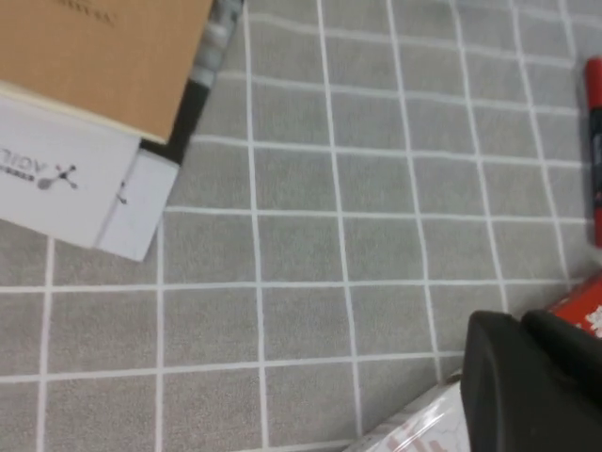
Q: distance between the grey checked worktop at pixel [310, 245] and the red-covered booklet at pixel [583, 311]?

16.0 cm

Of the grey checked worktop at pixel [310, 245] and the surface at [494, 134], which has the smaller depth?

It's the grey checked worktop at pixel [310, 245].

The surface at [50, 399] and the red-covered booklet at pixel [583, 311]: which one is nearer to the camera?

The surface at [50, 399], by the look of it.

